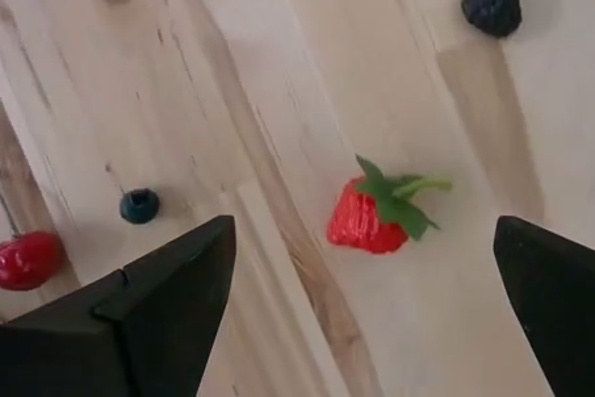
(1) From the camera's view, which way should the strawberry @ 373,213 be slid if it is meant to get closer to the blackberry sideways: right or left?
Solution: right
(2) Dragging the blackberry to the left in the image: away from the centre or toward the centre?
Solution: toward the centre
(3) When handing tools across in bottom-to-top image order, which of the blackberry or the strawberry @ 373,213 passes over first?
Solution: the strawberry
